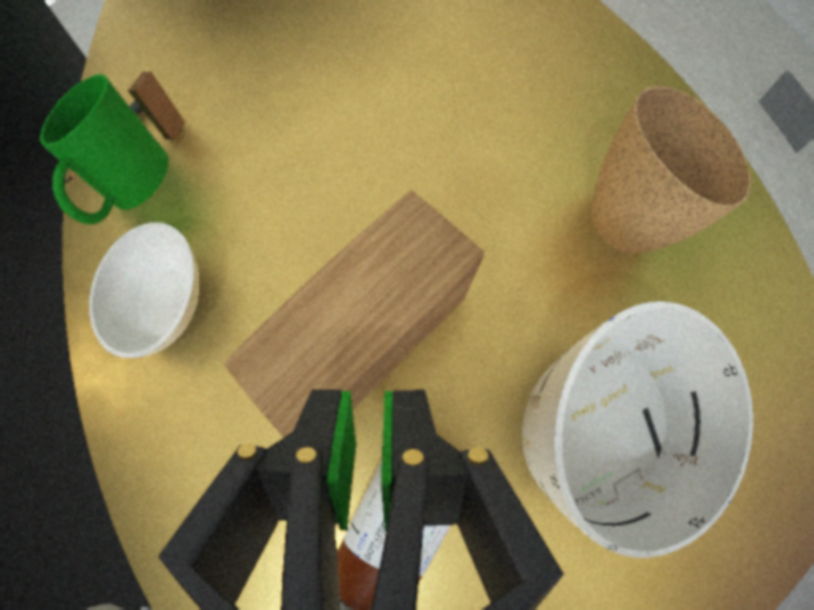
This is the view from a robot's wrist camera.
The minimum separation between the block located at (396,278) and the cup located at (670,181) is 106 mm.
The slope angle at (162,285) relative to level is 0°.
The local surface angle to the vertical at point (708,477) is 5°.
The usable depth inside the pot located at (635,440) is 77 mm.
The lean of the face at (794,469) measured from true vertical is 90°.
